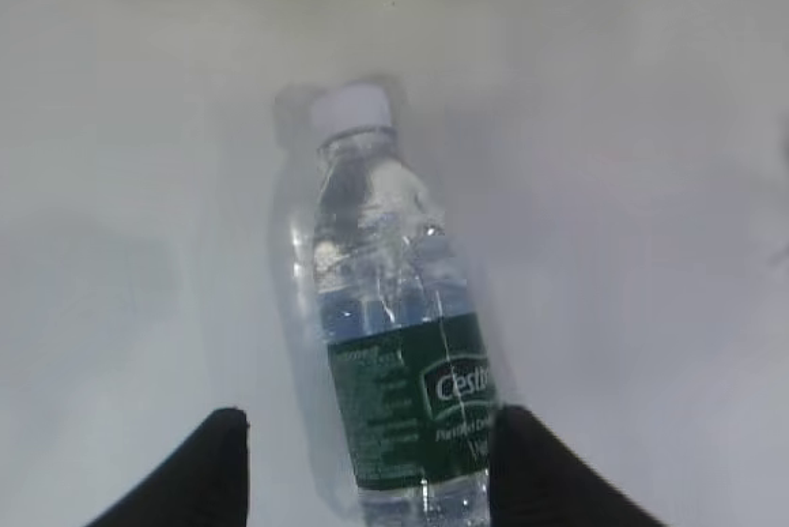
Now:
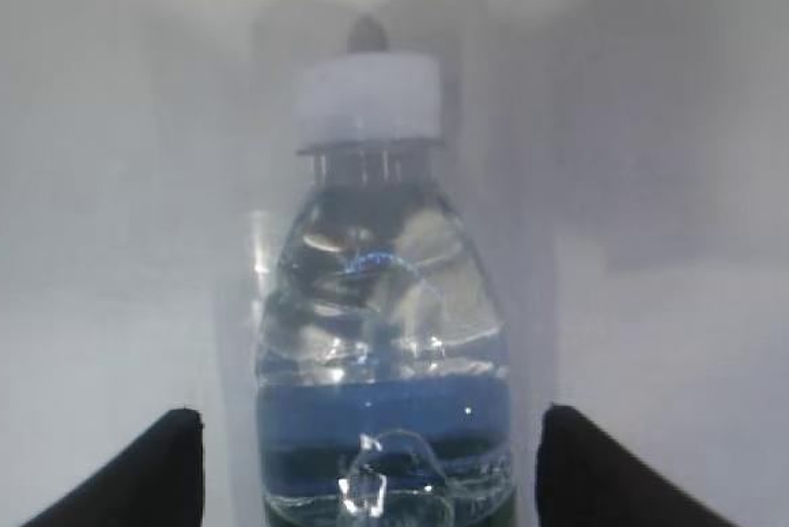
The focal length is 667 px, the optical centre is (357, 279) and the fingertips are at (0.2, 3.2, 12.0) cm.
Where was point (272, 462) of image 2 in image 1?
[328, 308]
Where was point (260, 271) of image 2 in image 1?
[296, 244]
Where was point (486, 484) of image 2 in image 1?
[457, 289]
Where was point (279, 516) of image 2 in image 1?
[339, 343]
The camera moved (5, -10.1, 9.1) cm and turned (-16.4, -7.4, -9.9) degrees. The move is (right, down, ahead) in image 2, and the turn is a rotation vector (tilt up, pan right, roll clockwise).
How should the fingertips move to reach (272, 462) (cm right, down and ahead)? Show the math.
Same point in image 1: (328, 308)
Lens distortion: small
Corrected for the turn = (328, 308) rotated by (16.4, 7.4, 9.9) degrees = (427, 116)
Disparity in y = 116 - 462 = -346 px
Pixels from centre = 116 - 279 = -163 px
Depth = (focal length × move down - pixels from centre × move ahead) / disparity = (667 × (-10.1) - (-163) × 9.1) / (-346) = (-6736.7 - (-1483.3)) / (-346) = -5253.4 / (-346) = 15.2 cm
Right of the camera = (x - centre x) × depth / focal length = (272 - 357) × 15.2 / 667 = -1.9 cm
Down from the camera = (y - centre y) × depth / focal length = (462 - 279) × 15.2 / 667 = 4.2 cm
Offset = (right, down, depth) - fingertips = (-1.9, 4.2, 15.2) - (0.2, 3.2, 12.0) = (-2.1, 1.0, 3.2) cm
Between the fingers? no
